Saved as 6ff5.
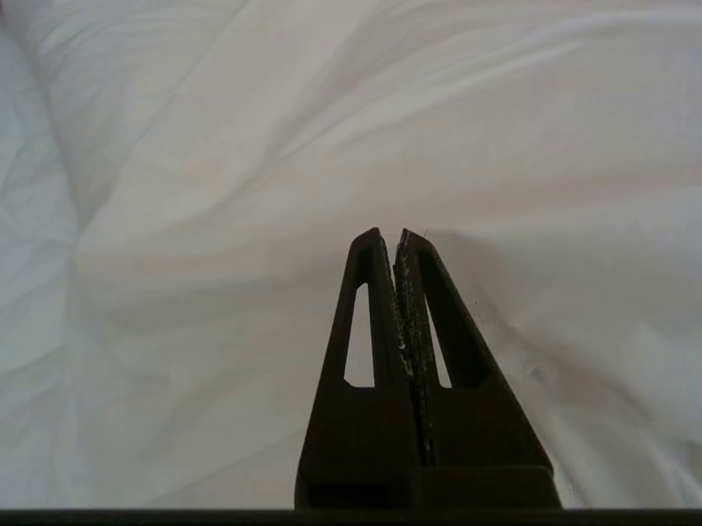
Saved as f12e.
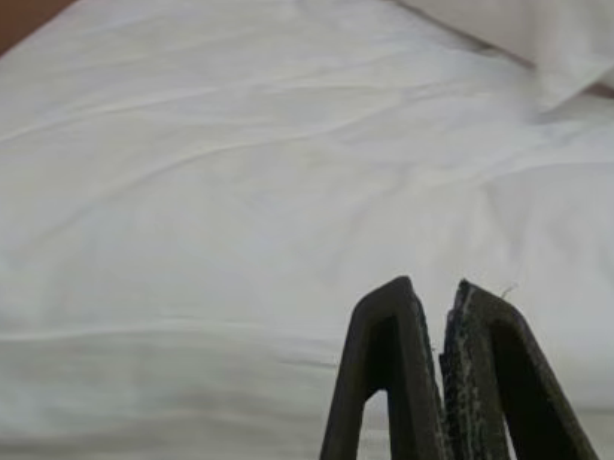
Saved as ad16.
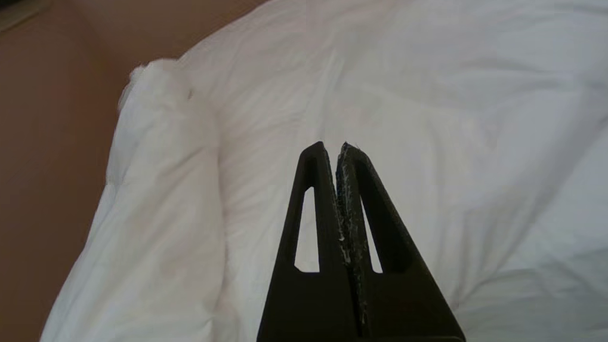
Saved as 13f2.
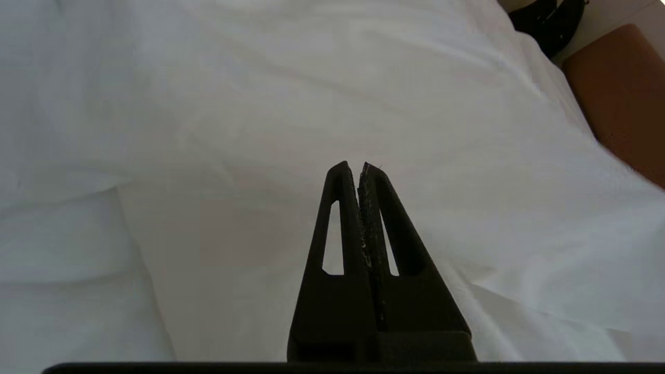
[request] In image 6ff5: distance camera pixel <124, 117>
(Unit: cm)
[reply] Approximately 38.8 centimetres.
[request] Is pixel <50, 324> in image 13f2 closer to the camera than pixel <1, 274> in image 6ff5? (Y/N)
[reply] Y.
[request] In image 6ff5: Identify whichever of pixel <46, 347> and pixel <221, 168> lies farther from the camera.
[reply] Pixel <46, 347>.
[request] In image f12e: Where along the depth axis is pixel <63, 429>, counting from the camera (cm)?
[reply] Approximately 47.0 centimetres.
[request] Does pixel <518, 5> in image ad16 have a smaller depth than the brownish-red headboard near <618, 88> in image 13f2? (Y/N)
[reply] Y.
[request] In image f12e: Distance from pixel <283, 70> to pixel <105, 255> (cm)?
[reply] Approximately 28.2 centimetres.
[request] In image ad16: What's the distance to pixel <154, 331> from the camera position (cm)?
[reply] Approximately 47.6 centimetres.
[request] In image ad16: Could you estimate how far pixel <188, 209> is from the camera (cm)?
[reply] Approximately 64.3 centimetres.
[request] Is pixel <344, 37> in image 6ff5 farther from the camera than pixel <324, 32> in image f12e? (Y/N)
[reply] N.
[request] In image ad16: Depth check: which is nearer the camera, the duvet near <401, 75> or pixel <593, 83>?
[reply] Pixel <593, 83>.
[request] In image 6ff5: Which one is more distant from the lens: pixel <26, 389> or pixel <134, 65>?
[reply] Pixel <134, 65>.
